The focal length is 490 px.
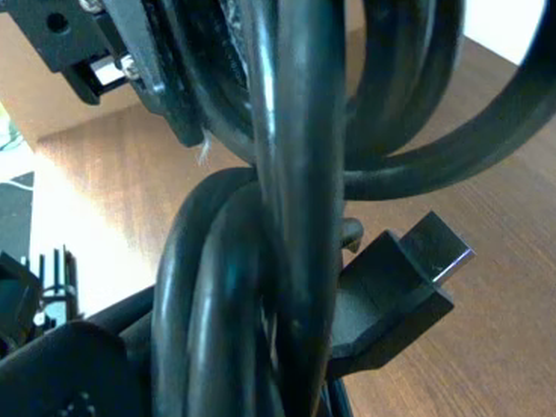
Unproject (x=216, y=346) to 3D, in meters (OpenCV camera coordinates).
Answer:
(-0.008, 0.018, 0.062)

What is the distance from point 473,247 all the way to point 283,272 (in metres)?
0.535

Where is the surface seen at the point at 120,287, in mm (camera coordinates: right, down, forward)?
(-197, 99, 602)

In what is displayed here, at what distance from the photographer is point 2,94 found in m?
0.853

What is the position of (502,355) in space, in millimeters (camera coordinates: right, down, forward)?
(207, 137, 459)

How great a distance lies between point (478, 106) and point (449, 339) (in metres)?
0.412

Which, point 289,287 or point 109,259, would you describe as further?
point 109,259

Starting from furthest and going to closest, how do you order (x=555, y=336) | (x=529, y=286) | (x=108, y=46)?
(x=529, y=286) > (x=555, y=336) > (x=108, y=46)

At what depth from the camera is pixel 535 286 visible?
507 millimetres

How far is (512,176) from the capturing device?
63.1cm

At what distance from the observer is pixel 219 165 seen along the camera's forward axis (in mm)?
750

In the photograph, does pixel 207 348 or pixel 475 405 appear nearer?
pixel 207 348

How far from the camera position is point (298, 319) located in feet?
0.232

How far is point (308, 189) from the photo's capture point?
64 millimetres

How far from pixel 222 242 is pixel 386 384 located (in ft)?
1.409

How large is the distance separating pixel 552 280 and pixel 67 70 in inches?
19.97

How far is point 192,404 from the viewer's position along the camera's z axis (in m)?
0.059

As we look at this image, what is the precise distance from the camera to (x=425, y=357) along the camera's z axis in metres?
0.470

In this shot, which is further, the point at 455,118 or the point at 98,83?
the point at 455,118

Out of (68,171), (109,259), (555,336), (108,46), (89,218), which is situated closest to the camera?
(108,46)

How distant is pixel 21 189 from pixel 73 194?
155.9cm

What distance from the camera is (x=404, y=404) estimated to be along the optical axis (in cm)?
43.9
